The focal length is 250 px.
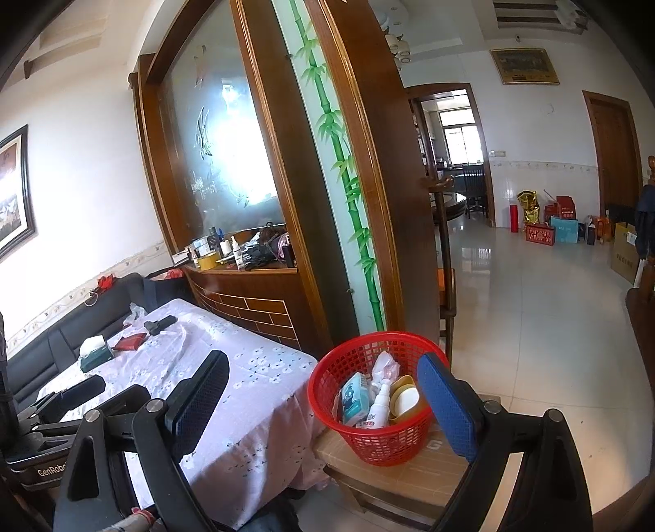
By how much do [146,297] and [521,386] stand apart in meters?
2.367

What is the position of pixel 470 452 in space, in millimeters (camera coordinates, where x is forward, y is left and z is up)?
(61, -50, -58)

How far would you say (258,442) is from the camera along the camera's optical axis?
0.335 meters

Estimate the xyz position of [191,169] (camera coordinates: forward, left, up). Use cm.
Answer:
(115.4, 73.1, 63.2)

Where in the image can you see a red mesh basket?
(381,438)

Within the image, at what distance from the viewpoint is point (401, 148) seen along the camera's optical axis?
49.3cm

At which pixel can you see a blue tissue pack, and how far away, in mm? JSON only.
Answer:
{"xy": [354, 395], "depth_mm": 350}

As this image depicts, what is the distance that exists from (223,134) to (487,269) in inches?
97.97

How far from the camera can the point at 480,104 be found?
2.390 metres

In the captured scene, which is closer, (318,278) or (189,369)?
(189,369)

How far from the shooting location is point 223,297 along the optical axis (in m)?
1.026

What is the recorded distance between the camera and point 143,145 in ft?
4.253

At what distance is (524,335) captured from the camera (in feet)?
4.060

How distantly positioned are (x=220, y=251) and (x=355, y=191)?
731 millimetres

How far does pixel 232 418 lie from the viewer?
357 mm

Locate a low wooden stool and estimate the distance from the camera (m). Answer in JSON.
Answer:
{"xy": [396, 485], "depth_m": 0.328}

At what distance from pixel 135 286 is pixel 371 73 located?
1917mm

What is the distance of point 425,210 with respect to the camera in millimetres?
622

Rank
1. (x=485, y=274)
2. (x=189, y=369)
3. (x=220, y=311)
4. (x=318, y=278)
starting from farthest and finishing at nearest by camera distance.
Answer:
(x=485, y=274), (x=220, y=311), (x=318, y=278), (x=189, y=369)

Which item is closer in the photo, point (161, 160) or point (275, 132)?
point (275, 132)

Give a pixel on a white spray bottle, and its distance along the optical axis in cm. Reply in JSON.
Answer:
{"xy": [379, 403], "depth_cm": 33.6}
